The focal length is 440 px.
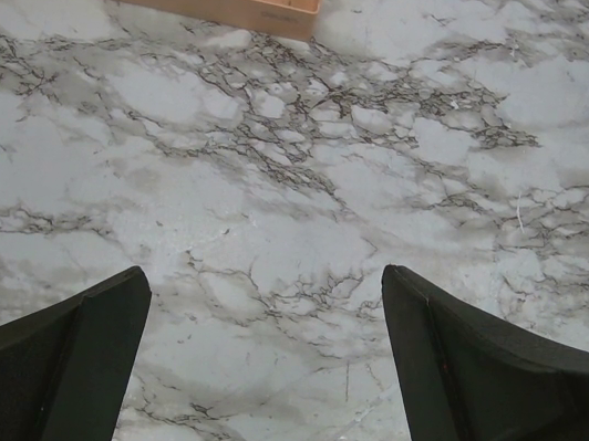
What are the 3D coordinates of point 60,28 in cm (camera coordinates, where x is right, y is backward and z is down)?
(-20.3, -36.9, -16.7)

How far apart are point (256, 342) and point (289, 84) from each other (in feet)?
0.739

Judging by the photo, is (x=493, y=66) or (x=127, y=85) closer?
(x=127, y=85)

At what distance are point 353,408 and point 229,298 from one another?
0.134 metres

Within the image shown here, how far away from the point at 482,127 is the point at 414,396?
351mm

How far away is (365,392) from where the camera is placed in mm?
353

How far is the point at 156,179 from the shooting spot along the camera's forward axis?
14.12 inches

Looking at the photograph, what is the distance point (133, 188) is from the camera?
355 mm

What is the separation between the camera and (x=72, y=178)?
1.147 feet

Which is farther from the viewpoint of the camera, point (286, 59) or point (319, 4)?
point (286, 59)

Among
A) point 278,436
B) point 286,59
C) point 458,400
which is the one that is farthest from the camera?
point 286,59

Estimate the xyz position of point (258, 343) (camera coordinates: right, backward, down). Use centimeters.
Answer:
(-2.9, -34.8, 9.9)

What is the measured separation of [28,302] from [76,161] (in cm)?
11.7

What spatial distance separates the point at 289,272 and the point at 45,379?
28.0 centimetres

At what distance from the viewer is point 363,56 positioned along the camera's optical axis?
0.403 m

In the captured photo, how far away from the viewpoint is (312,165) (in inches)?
14.93

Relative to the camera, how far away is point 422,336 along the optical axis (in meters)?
0.109

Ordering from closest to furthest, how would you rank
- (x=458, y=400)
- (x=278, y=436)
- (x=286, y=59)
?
(x=458, y=400)
(x=278, y=436)
(x=286, y=59)

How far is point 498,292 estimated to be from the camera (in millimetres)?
383

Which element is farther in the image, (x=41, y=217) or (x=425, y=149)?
(x=425, y=149)

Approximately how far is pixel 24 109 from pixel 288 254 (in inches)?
9.85

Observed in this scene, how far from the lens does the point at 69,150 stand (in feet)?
1.157

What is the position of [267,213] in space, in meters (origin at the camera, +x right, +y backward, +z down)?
(-0.023, -0.367, -0.006)
